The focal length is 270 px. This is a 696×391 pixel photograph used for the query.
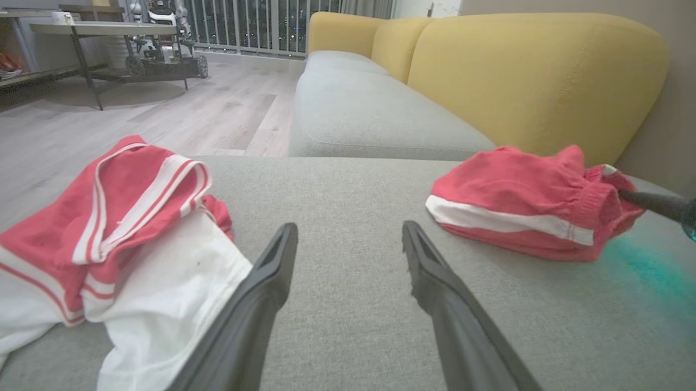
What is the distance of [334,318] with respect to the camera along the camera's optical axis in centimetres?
20.1

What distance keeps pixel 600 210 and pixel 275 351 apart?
0.293 metres

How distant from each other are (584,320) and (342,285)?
0.692ft

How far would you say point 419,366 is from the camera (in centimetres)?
18.1

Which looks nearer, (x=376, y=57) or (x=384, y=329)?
(x=384, y=329)

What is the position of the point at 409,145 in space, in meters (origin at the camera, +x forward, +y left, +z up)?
(0.652, -0.149, 0.151)

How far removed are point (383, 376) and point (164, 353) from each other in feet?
0.465

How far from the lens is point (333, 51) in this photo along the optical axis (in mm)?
2471

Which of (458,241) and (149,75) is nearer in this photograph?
(458,241)

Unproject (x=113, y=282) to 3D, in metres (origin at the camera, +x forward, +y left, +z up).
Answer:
(0.165, 0.151, -0.049)

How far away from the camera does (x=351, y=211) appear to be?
0.310 metres

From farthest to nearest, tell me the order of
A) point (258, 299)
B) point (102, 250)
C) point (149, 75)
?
point (149, 75), point (102, 250), point (258, 299)

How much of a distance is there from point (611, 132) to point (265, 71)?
3480 millimetres

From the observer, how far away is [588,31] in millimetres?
566

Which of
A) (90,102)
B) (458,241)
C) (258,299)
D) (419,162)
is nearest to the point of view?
(258,299)

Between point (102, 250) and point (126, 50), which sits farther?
point (126, 50)

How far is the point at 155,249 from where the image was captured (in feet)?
0.615

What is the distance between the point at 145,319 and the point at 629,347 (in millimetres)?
369

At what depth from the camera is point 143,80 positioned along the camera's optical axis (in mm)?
2145

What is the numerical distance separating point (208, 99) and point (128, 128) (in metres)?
0.736

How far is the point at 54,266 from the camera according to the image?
17.2 centimetres

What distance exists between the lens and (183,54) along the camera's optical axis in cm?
249.1

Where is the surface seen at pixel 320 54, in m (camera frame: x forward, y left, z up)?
(2.273, 0.239, 1.321)
